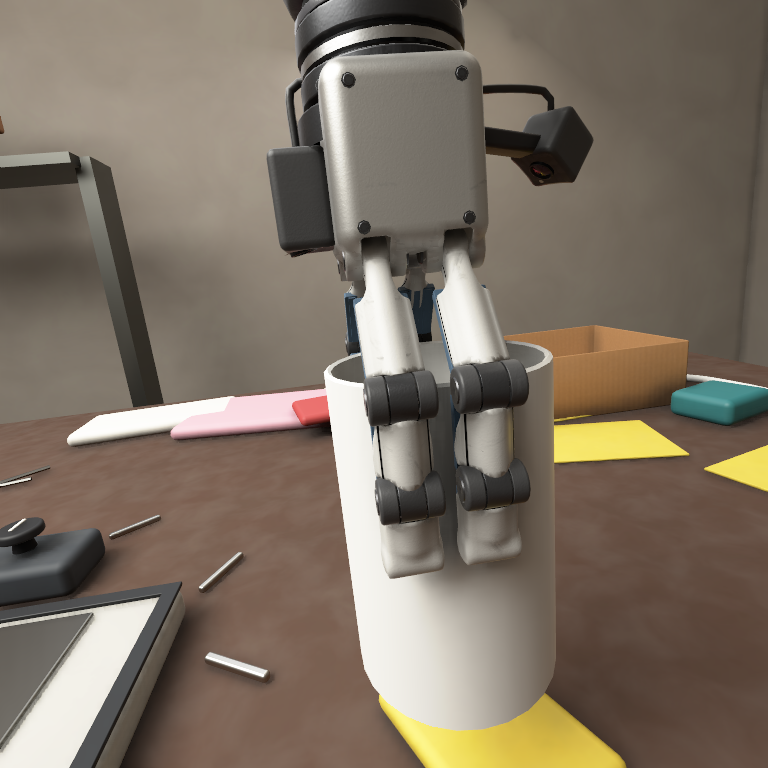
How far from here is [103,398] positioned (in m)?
2.085

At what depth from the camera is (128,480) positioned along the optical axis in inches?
29.48

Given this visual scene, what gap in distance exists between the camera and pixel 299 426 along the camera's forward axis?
35.69 inches

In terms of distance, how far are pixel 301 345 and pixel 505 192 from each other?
121.0cm

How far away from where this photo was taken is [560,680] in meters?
0.316

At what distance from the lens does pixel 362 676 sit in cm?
33.5

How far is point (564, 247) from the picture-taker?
2.196 m

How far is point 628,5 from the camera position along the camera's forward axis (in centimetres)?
198.8

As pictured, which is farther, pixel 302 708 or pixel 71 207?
pixel 71 207

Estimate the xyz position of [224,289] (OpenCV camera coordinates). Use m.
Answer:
(-0.733, -0.434, 2.044)

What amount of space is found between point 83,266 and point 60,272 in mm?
101

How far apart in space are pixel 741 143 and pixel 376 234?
2929 mm

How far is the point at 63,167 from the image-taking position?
4.484ft

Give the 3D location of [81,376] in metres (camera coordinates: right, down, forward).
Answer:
(-1.394, -0.035, 2.051)

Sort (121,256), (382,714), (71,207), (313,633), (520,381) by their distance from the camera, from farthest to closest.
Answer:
(71,207) > (121,256) > (313,633) > (382,714) > (520,381)

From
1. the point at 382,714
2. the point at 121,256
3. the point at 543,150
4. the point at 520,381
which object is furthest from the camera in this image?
the point at 121,256

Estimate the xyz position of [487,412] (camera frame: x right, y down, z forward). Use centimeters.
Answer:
(3.2, 0.9, 13.6)

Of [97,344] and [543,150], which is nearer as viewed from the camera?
[543,150]

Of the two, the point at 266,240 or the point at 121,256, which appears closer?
the point at 121,256

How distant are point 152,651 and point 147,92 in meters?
2.201

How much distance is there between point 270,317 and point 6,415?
1.288 meters

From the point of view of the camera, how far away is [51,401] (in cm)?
205.9

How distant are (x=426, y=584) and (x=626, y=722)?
0.223 m
